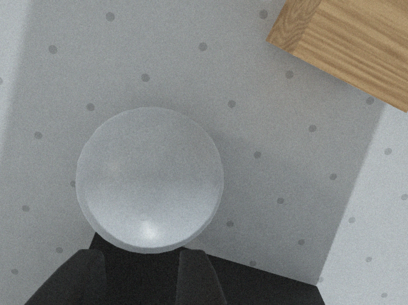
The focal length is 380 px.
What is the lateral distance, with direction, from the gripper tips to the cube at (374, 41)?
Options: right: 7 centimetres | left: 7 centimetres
right: 7 centimetres
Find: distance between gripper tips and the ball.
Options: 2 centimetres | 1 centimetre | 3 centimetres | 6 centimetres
3 centimetres
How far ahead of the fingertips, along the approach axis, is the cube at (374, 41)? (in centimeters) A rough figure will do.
4 centimetres
